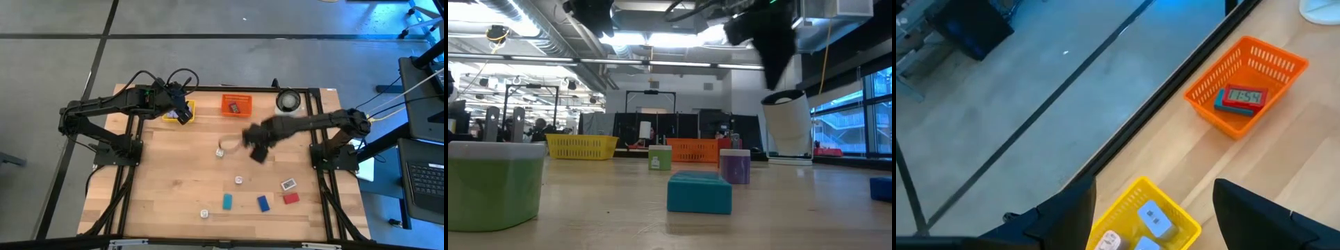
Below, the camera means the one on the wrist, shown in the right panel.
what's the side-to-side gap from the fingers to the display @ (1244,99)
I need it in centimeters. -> 16.7 cm right to line up with the display @ (1244,99).
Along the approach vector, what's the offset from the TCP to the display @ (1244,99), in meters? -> Close to 0.300 m.
